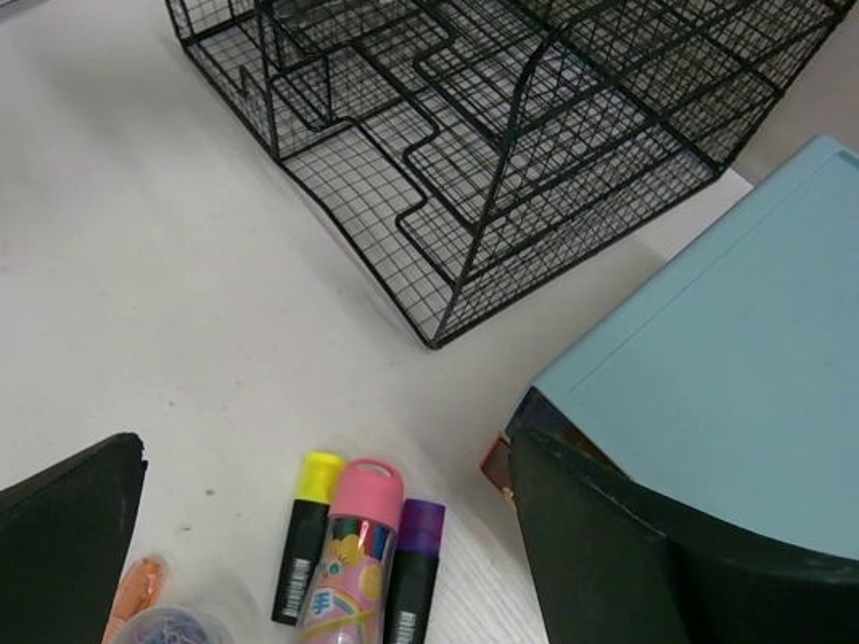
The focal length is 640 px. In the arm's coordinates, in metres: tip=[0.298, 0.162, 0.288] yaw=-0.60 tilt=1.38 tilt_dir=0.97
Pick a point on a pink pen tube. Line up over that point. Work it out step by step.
Pink pen tube: at (348, 577)
Going straight down, the gripper lands at: (337, 595)
Error right in the image ~ 0.005 m
Error up in the image ~ 0.010 m
Image right, in the arm's axes = (cos(yaw), sin(yaw)) = (cos(-0.60), sin(-0.60)) = (0.825, -0.565)
Image up, in the arm's axes = (-sin(yaw), cos(yaw)) = (0.565, 0.825)
Move = error right * image right + error up * image up = 0.005 * (0.825, -0.565) + 0.010 * (0.565, 0.825) = (0.010, 0.005) m
Target = tip + move = (0.298, 0.162) + (0.010, 0.005) = (0.308, 0.167) m
Length of the move = sqrt(0.010**2 + 0.005**2) = 0.011 m
Lined up to begin with (within 0.02 m)? 0.011 < 0.02, so yes
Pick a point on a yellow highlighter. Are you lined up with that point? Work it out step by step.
Yellow highlighter: at (303, 533)
Going straight down, the gripper lands at: (337, 595)
Error right in the image ~ -0.022 m
Error up in the image ~ 0.041 m
Image right, in the arm's axes = (cos(yaw), sin(yaw)) = (cos(-0.60), sin(-0.60)) = (0.825, -0.565)
Image up, in the arm's axes = (-sin(yaw), cos(yaw)) = (0.565, 0.825)
Move = error right * image right + error up * image up = -0.022 * (0.825, -0.565) + 0.041 * (0.565, 0.825) = (0.005, 0.046) m
Target = tip + move = (0.298, 0.162) + (0.005, 0.046) = (0.303, 0.208) m
Length of the move = sqrt(0.005**2 + 0.046**2) = 0.046 m
Lined up (within 0.02 m)? 0.046 >= 0.02, so no
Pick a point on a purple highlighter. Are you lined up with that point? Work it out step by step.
Purple highlighter: at (412, 593)
Going straight down, the gripper lands at: (337, 595)
Error right in the image ~ 0.043 m
Error up in the image ~ 0.005 m
Image right, in the arm's axes = (cos(yaw), sin(yaw)) = (cos(-0.60), sin(-0.60)) = (0.825, -0.565)
Image up, in the arm's axes = (-sin(yaw), cos(yaw)) = (0.565, 0.825)
Move = error right * image right + error up * image up = 0.043 * (0.825, -0.565) + 0.005 * (0.565, 0.825) = (0.038, -0.020) m
Target = tip + move = (0.298, 0.162) + (0.038, -0.020) = (0.336, 0.142) m
Length of the move = sqrt(0.038**2 + (-0.020)**2) = 0.043 m
Lined up (within 0.02 m)? 0.043 >= 0.02, so no
